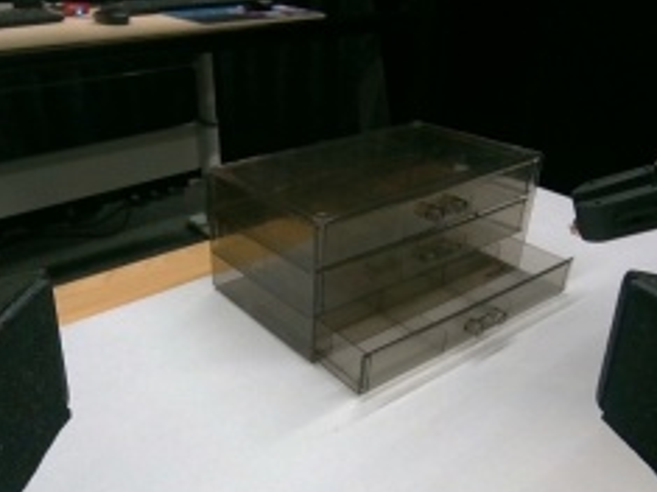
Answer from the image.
The box near (381, 241) is roughly 25.6 centimetres across.
In this image, the depth of the box near (381, 241) is roughly 41.2 centimetres.
